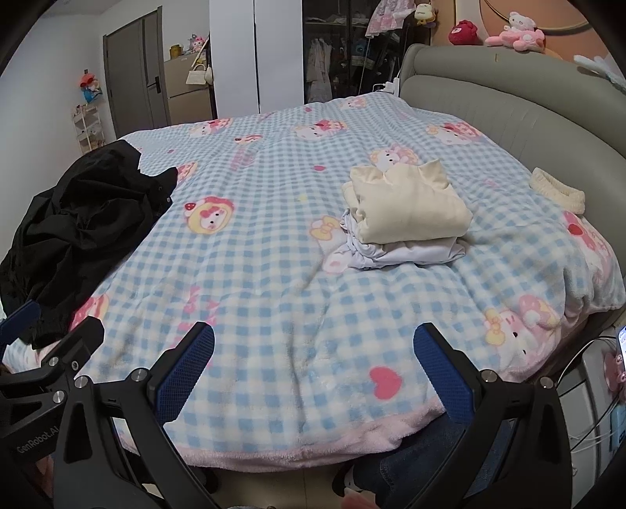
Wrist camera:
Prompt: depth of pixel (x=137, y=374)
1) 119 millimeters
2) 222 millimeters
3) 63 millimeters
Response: 3

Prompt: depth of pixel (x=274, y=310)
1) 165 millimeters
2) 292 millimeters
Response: 2

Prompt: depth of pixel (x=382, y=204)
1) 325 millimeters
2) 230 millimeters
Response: 1

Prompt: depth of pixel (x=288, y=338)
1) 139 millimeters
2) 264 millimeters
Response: 2

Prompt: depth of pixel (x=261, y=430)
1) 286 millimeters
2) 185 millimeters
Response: 2

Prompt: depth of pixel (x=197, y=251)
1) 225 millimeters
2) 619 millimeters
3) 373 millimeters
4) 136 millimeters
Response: 3

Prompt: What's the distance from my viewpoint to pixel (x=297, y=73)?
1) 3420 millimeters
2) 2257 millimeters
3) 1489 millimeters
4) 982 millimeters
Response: 3

